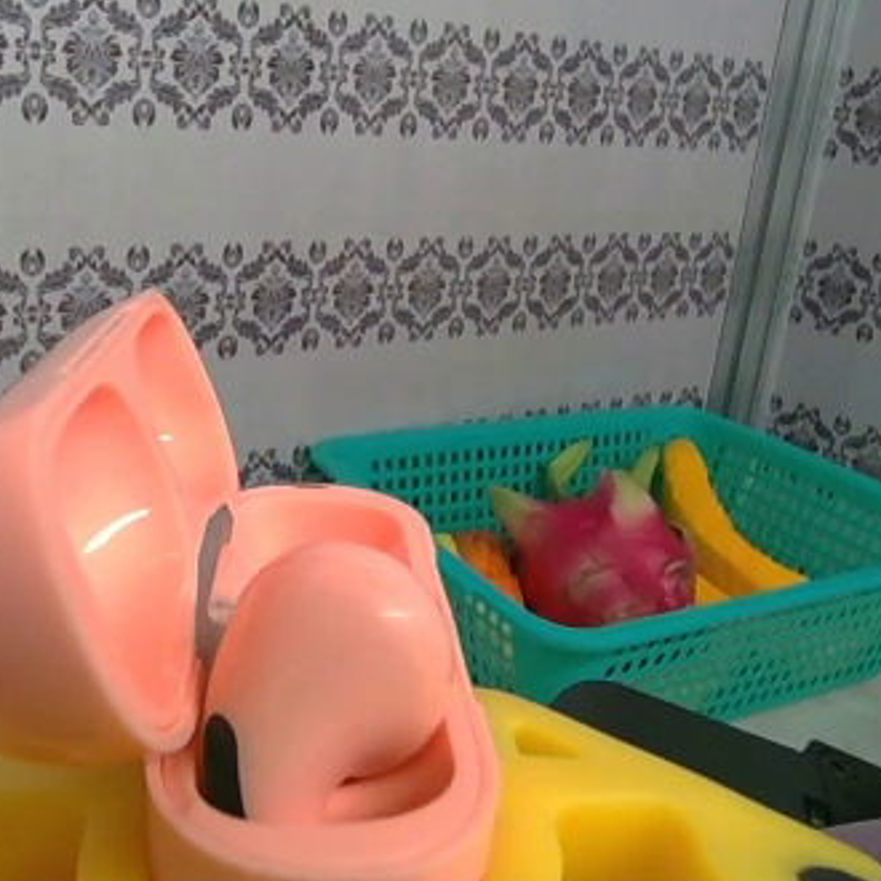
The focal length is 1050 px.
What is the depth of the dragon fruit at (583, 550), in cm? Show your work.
Real span: about 9.6 cm
Edges: (518, 559), (682, 538)
Span in pixels = sqrt((682 - 518)^2 + (559 - 538)^2) = 165 px
Depth = focal length * real span / span in pixels = 1050 * 9.6 / 165 = 61.1 cm
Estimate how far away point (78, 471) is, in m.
0.067
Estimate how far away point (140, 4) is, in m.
0.542
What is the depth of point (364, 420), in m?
0.704
